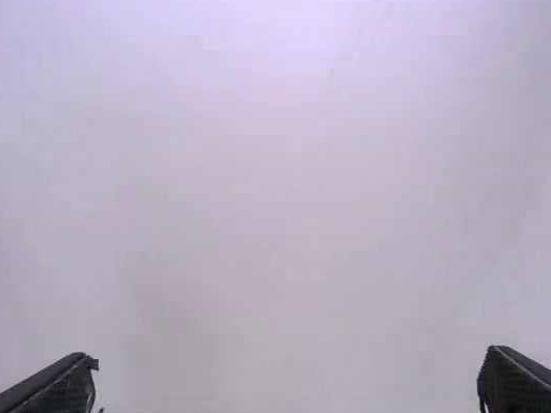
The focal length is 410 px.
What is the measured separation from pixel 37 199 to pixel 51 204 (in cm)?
1.7

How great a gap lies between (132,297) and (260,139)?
0.315 m

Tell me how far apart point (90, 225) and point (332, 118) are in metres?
0.381

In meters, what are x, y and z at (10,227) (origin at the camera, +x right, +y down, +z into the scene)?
(-0.355, 0.029, 0.550)

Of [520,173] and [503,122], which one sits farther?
[520,173]

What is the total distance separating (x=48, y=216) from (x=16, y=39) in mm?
219

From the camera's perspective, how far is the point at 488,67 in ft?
2.139

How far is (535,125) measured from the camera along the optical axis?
719 mm

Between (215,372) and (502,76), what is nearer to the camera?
(502,76)

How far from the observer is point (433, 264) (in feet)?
2.555

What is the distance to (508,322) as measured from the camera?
29.59 inches

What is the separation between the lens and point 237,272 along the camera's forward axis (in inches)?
26.26

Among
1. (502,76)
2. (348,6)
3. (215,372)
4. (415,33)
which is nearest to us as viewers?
(348,6)

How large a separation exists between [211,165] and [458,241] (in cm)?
49.8

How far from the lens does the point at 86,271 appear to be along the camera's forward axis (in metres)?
0.599

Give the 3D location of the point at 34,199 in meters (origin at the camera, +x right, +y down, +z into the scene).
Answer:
(-0.319, -0.009, 0.545)

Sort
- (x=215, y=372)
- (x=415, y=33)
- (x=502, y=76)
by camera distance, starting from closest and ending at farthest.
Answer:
(x=415, y=33)
(x=502, y=76)
(x=215, y=372)

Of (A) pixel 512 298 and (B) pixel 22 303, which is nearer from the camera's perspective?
(B) pixel 22 303

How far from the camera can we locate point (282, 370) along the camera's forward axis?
0.774m

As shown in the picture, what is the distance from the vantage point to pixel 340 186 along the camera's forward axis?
659 millimetres

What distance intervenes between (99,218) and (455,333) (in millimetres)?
739

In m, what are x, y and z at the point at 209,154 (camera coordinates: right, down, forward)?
(-0.094, -0.074, 0.583)

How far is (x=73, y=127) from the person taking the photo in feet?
1.723
